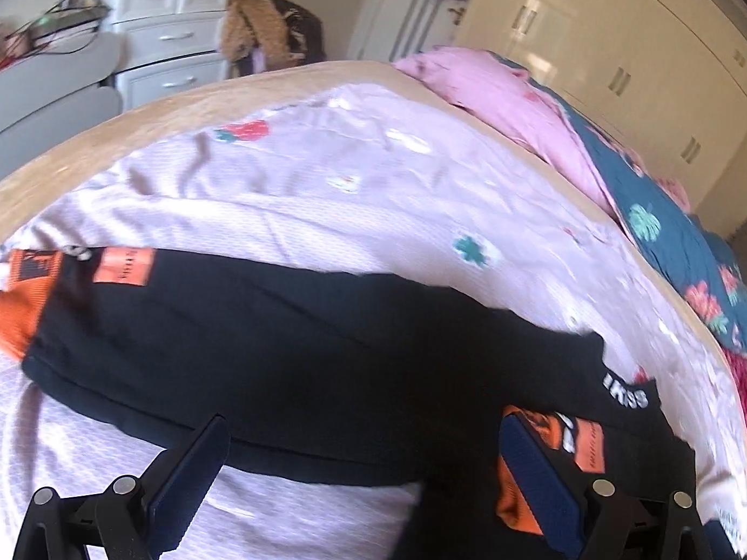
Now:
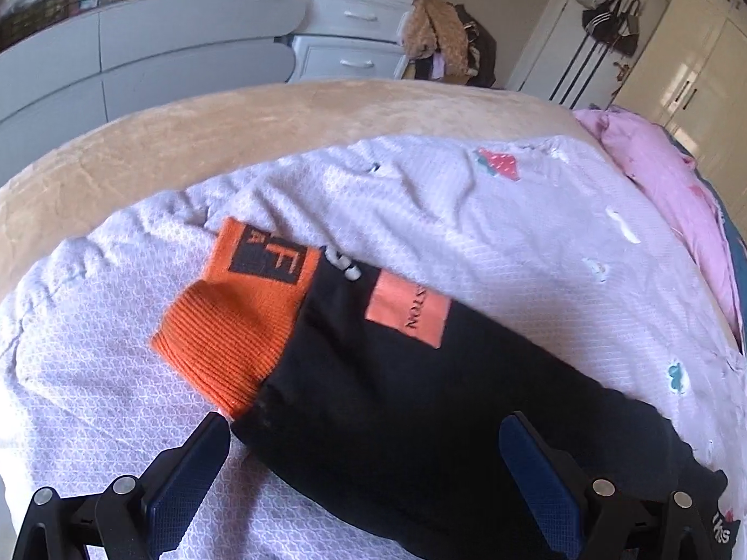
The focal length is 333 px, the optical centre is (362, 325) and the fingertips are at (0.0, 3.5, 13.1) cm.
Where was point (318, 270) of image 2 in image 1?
[62, 261]
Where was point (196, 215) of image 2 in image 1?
[5, 256]
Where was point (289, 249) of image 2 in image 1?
[46, 255]
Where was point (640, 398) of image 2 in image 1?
[407, 275]
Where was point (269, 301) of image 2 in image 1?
[34, 290]
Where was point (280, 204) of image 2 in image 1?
[47, 230]
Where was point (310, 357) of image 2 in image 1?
[55, 314]
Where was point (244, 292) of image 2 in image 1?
[22, 289]
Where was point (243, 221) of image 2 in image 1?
[23, 248]
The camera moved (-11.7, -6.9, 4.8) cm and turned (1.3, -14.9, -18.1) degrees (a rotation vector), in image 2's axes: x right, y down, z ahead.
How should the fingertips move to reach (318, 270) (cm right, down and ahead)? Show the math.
Match in image 1: (62, 261)
Lens distortion: too large to triangulate
Estimated depth ≈ 15.5 cm
Right of the camera = (x - centre x) * depth / focal length = (318 - 362) * 15.5 / 333 = -2.0 cm
Down from the camera = (y - centre y) * depth / focal length = (270 - 325) * 15.5 / 333 = -2.6 cm
From the fingertips = (right, down, depth) - fingertips = (-2.0, -2.6, 15.5) - (0.0, 3.5, 13.1) = (-2.0, -6.1, 2.4) cm
Between the fingers? no
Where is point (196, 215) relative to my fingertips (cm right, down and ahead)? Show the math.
Match in image 1: (5, 256)
Lens distortion: too large to triangulate
Estimated depth ≈ 15.6 cm
Right of the camera ≈ -8.9 cm
Down from the camera ≈ -5.9 cm
From the fingertips = (right, down, depth) - fingertips = (-8.9, -5.9, 15.6) - (0.0, 3.5, 13.1) = (-8.9, -9.4, 2.5) cm
Between the fingers? no
